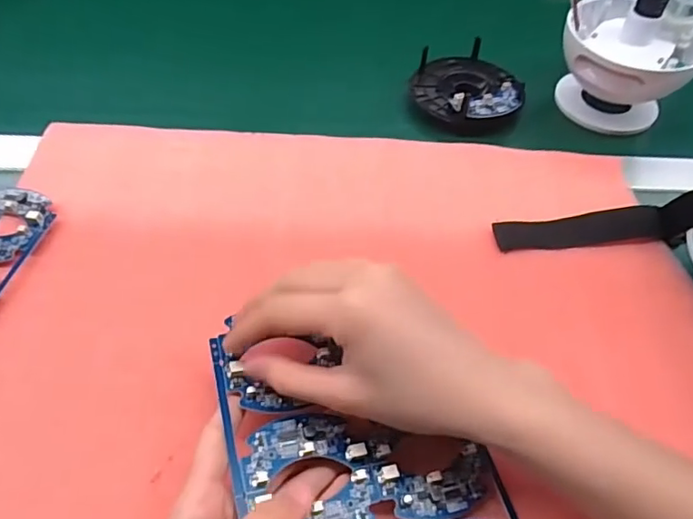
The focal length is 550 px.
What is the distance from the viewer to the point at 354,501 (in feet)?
0.889

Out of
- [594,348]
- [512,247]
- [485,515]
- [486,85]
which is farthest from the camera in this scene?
[486,85]

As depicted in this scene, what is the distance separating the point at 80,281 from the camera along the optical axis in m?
0.368

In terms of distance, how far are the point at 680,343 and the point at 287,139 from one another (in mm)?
319

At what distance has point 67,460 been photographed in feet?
0.988

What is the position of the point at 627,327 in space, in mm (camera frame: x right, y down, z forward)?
(187, 45, 365)

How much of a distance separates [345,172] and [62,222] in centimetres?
21.1

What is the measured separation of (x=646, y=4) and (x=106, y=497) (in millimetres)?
521

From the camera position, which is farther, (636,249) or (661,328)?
(636,249)

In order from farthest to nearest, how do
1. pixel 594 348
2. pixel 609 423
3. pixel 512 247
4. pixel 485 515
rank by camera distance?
pixel 512 247
pixel 594 348
pixel 485 515
pixel 609 423

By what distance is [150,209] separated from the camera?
1.365 ft

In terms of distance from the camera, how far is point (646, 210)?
416 millimetres

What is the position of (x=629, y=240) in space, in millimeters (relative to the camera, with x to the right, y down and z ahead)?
(209, -14, 406)

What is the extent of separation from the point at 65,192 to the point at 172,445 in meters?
0.217

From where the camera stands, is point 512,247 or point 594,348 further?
point 512,247

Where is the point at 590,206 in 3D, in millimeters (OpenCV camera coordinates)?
(185, -40, 418)

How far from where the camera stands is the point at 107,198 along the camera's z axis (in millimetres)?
415

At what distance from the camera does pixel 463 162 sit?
0.441 metres

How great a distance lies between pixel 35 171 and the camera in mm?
423

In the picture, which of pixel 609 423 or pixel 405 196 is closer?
pixel 609 423

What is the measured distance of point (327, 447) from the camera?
28.5 centimetres

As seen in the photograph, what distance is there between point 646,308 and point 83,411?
14.24 inches

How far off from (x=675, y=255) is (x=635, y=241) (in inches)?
1.12
